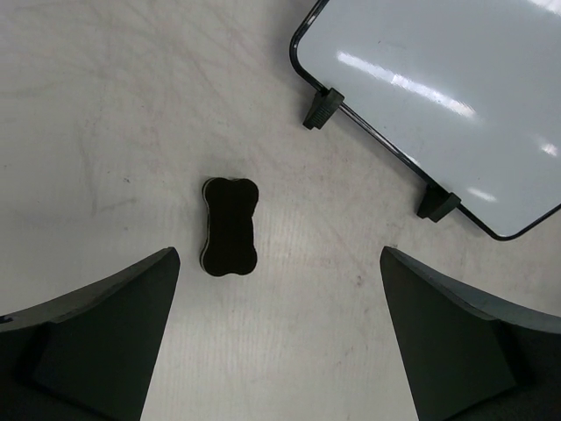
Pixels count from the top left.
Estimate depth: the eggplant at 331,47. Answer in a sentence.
No eggplant in view, so I can't say.
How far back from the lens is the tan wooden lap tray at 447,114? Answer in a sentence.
This image doesn't seem to have a tan wooden lap tray in it.
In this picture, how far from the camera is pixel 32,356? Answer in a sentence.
The range from the camera to pixel 32,356 is 6.4 centimetres.
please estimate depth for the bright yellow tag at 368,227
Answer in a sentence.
There isn't a bright yellow tag in this view.
